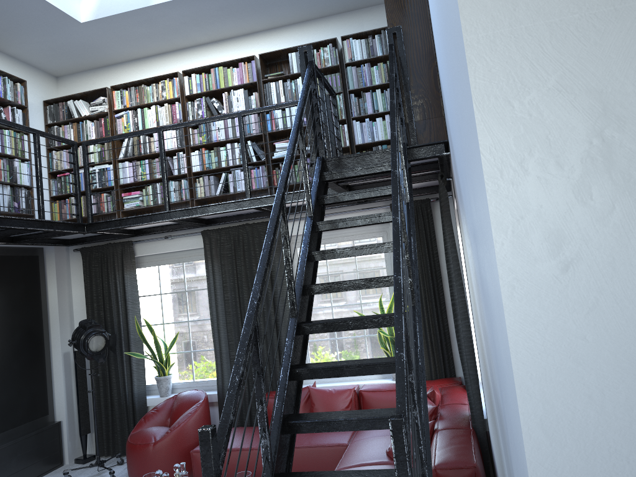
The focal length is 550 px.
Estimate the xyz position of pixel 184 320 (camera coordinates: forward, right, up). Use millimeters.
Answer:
(6313, -1535, -1190)

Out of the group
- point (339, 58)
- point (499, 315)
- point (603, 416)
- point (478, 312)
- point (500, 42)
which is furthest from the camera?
point (339, 58)

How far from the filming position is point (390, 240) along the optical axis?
580cm

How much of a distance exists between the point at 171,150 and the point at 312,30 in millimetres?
2040

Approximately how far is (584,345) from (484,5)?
2.16 feet

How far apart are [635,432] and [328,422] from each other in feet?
4.64

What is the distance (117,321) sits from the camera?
20.4 feet

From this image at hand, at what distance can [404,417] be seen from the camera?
4.87 feet

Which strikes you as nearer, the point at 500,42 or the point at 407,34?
the point at 500,42

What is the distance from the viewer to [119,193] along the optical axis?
20.2 feet

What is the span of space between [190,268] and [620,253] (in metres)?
5.75

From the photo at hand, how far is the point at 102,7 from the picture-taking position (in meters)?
5.48

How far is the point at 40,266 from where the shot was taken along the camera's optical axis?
624 centimetres

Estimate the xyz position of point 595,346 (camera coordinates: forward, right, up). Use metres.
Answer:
(0.98, 0.49, -0.23)

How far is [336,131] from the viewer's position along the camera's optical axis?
4.86m

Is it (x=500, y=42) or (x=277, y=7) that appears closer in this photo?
(x=500, y=42)

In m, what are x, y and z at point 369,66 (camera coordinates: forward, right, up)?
(5.59, 0.53, 1.52)

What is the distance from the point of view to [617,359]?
97 centimetres

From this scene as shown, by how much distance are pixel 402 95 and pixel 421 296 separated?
2.42 meters

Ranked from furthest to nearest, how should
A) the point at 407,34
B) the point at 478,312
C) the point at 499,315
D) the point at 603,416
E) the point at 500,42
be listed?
the point at 407,34, the point at 478,312, the point at 499,315, the point at 500,42, the point at 603,416

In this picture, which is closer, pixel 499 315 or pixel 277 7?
pixel 499 315

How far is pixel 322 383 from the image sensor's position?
583 centimetres

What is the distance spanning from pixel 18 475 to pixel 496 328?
19.1 feet
